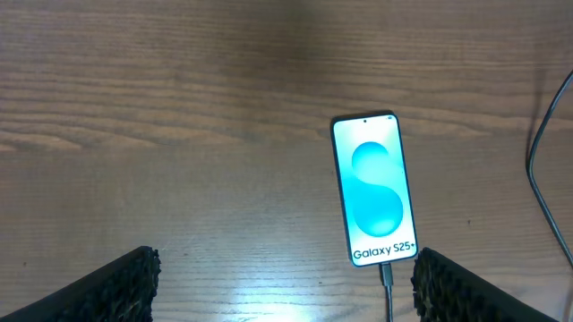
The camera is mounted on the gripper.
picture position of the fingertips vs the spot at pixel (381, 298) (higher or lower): higher
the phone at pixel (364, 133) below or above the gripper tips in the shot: above
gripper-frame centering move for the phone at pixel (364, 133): 3.2 inches right and 1.5 inches down
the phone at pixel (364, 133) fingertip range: 9.5 inches
